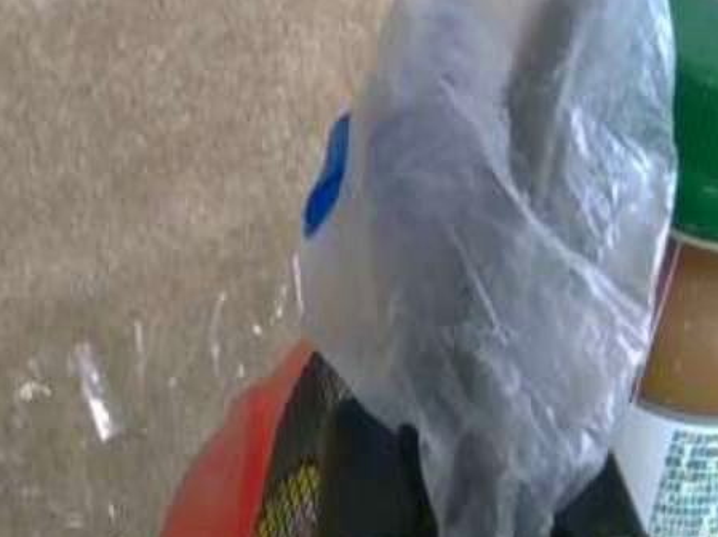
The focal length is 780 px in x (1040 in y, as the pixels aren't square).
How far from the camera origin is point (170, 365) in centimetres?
46.5

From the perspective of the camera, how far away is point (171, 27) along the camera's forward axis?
0.507 meters

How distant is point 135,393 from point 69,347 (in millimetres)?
41

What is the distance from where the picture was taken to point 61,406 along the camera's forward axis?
0.433 m

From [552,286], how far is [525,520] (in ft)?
0.081

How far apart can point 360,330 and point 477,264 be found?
23 millimetres

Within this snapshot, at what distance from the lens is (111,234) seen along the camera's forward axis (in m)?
0.463

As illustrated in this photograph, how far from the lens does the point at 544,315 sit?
0.109 meters

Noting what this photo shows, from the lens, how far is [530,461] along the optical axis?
0.107 metres

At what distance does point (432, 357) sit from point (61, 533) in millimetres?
365

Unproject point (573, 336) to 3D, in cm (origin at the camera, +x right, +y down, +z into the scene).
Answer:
(3.0, 0.7, 10.8)

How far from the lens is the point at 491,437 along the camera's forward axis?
0.108 meters

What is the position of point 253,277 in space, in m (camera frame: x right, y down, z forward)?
(-0.066, 0.005, 0.501)

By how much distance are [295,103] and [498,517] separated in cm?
45.0

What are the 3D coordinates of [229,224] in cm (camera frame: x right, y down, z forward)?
(-8.1, -1.9, 50.0)

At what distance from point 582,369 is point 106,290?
1.280 feet

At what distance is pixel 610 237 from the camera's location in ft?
0.359

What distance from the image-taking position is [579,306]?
109 millimetres
